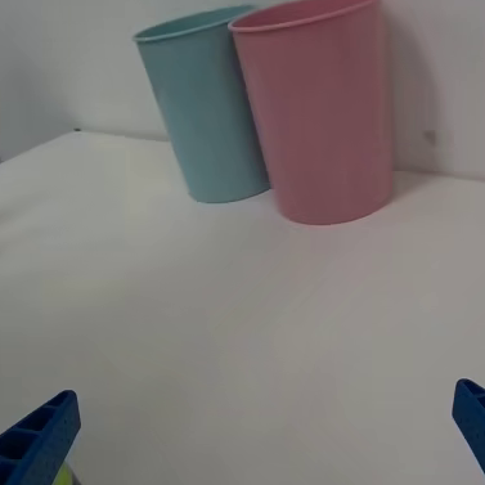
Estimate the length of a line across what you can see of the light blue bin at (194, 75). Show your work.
Physical size ≈ 26.3 cm
Opposite edges: (192, 15), (223, 201)
Size in the image = √((223 − 192)² + (201 − 15)²) = 189 px
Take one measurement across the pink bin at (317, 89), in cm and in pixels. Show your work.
Physical size ≈ 14.2 cm
Opposite edges: (258, 127), (386, 93)
Size in the image = √((386 − 258)² + (127 − 93)²) = 132 px
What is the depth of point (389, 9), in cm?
56.0
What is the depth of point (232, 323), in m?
0.47
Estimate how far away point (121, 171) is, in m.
0.87
